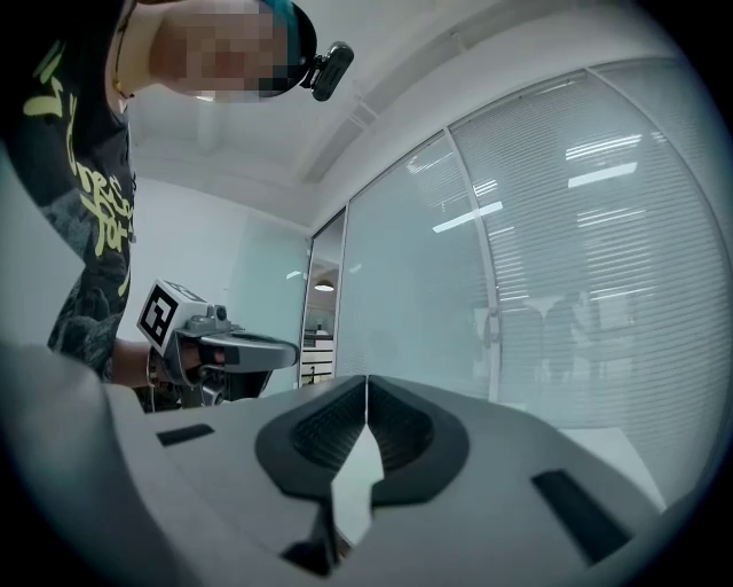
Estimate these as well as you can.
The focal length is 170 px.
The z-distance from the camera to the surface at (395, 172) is 1169 mm.
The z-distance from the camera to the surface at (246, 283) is 1795 mm.
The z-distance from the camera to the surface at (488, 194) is 606 mm.
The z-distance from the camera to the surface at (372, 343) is 996 mm.
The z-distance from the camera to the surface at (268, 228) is 2094 mm.
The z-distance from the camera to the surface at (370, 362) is 975 mm.
